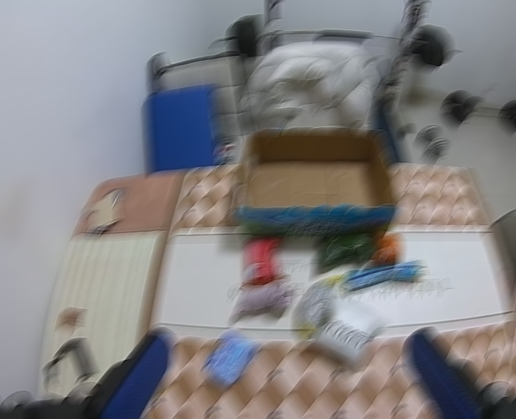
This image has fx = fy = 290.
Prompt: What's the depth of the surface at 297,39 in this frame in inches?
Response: About 66.9 inches.

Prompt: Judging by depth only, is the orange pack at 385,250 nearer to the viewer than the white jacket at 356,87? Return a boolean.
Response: True

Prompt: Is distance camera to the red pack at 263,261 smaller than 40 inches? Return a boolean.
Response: True

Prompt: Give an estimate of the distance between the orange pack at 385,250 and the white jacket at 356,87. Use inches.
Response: About 33.3 inches.

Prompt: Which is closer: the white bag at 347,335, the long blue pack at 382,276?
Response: The white bag.

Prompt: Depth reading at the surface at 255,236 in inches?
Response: About 23.6 inches.

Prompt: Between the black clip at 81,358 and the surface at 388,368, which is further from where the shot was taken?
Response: The black clip at 81,358.

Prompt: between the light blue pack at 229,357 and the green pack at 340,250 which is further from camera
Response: The green pack.

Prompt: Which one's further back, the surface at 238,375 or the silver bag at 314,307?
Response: The silver bag at 314,307.

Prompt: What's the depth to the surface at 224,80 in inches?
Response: About 44.0 inches.

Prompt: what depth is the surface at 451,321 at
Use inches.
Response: About 17.1 inches.

